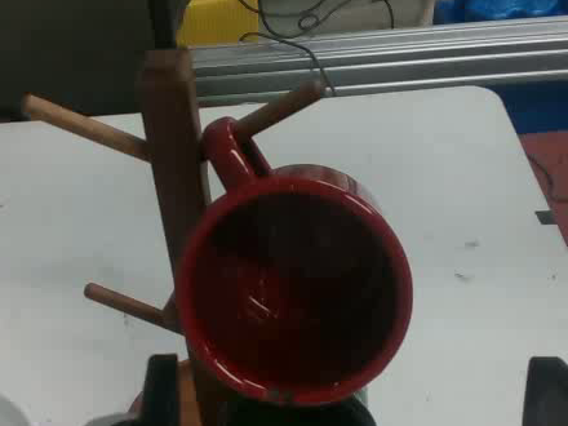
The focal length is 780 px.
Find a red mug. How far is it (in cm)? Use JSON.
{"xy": [296, 278], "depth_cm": 40.1}
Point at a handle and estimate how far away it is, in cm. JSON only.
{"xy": [238, 162], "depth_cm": 33.5}
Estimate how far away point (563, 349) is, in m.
0.58
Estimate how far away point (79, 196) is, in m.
0.78
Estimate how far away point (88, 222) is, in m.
0.75
